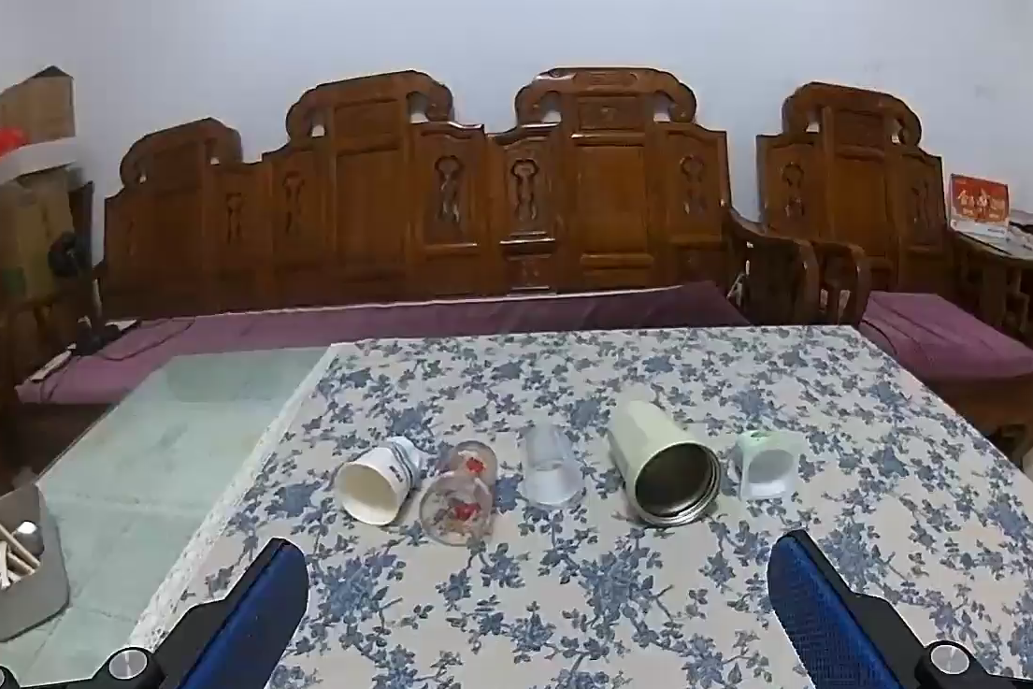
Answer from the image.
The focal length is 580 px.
> As a diptych made by cutting this image in two, which panel shows the small pale green cup at [767, 466], left or right?
right
> A person stands across from the camera looking straight at it. To that person, is the white paper cup at [378, 478] on the left or right side of the small pale green cup at [767, 466]?
right
